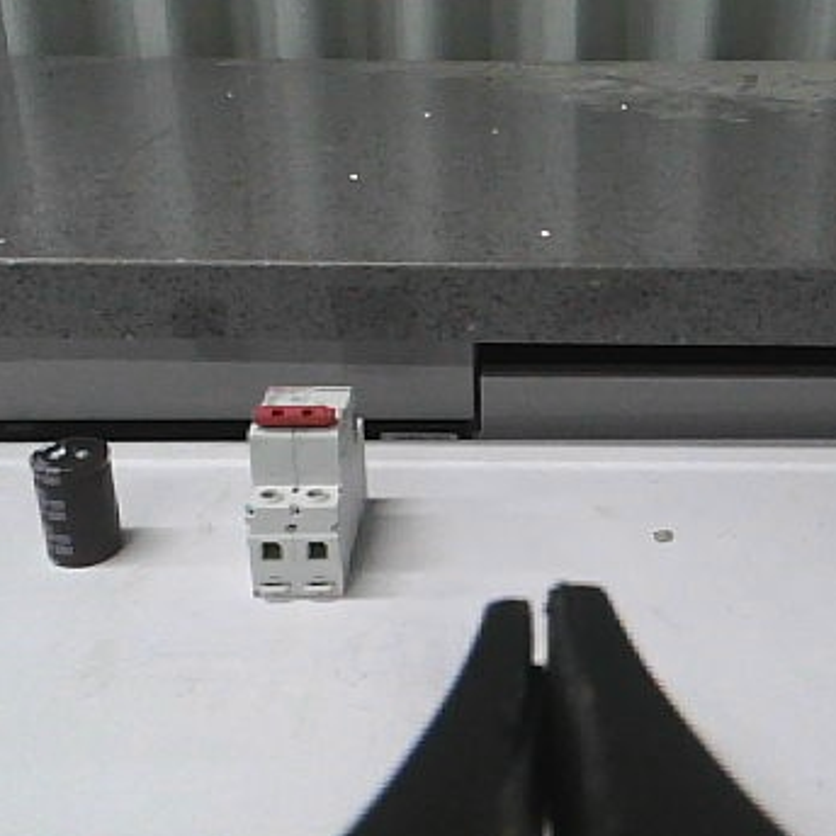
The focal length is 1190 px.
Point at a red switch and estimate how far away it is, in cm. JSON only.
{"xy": [297, 416], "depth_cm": 46.2}
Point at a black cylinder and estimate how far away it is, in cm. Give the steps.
Position in the image: (76, 499)
Edges: (66, 438), (89, 565)
Apparent size = √((89 − 66)² + (565 − 438)²) = 129 px
True size ≈ 5.3 cm
Depth = focal length × true size / apparent size = 1190 × 5.3 / 129 = 48.9 cm
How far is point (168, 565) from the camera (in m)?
0.498
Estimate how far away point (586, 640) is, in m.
0.101
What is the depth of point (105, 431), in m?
0.596
